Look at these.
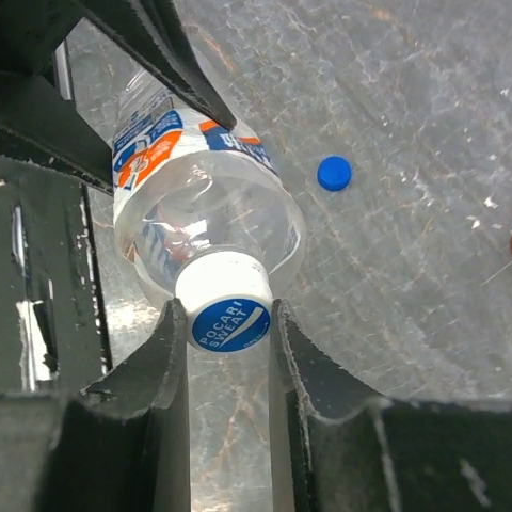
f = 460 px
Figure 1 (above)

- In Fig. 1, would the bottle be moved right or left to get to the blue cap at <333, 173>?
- right
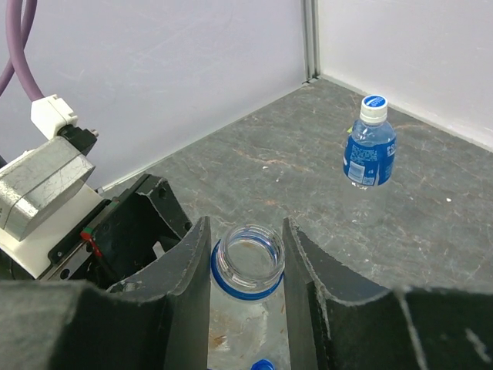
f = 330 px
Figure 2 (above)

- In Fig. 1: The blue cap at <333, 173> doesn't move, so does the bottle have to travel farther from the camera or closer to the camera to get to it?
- farther
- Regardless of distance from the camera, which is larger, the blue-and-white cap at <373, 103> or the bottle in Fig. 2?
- the bottle
